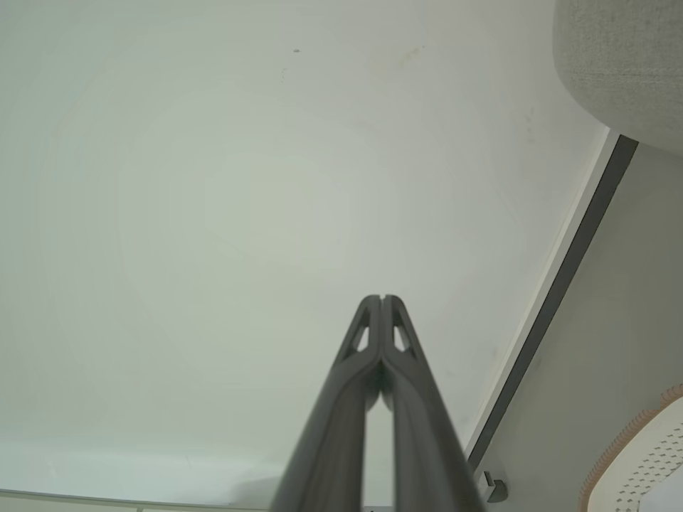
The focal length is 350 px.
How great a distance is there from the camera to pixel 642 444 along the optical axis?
1.126ft

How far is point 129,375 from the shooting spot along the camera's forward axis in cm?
82.2

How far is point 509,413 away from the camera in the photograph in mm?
836

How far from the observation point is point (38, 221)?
2.143 feet

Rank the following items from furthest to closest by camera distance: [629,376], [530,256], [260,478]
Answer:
[260,478], [530,256], [629,376]

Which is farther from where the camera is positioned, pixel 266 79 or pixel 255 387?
pixel 255 387

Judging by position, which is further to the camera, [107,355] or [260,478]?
[260,478]

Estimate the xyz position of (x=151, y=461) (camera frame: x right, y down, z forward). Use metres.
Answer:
(-0.526, 0.571, 0.967)

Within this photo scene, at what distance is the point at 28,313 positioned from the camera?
74.1 centimetres

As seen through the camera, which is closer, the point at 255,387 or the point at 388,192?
the point at 388,192

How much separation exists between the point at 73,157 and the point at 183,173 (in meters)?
0.168

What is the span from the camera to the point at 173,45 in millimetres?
535

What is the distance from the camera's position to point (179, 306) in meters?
0.735

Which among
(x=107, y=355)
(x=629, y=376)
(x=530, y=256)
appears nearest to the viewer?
(x=629, y=376)

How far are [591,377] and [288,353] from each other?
2.059 ft

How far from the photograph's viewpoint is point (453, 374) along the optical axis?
2.650 ft

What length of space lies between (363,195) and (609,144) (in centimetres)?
43.3

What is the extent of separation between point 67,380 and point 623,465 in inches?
42.37

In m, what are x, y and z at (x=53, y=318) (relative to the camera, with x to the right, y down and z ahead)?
(-0.582, 0.129, 0.747)

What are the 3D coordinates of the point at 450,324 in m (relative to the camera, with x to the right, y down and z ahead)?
(0.241, 0.152, 0.740)

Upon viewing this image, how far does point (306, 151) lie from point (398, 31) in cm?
22.1

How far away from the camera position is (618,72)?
0.752 ft

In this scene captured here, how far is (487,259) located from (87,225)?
737 mm
